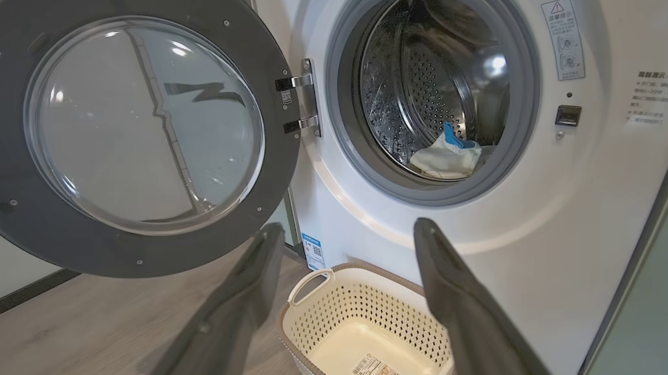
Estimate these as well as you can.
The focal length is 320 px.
(1) Not the pixel distance, the real one: how far is the basket located at (358, 307) from the clothes located at (448, 154)?
Solution: About 0.376 meters.
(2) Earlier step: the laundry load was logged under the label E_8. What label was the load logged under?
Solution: The load was logged under the label E_8.
(3) please estimate depth for the basket located at (358, 307)
Solution: About 0.686 meters.
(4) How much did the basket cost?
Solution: The photo can't show what the basket cost.
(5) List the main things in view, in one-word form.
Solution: Washer, basket, cloth, gripper, floor
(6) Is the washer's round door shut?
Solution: No, it's open.
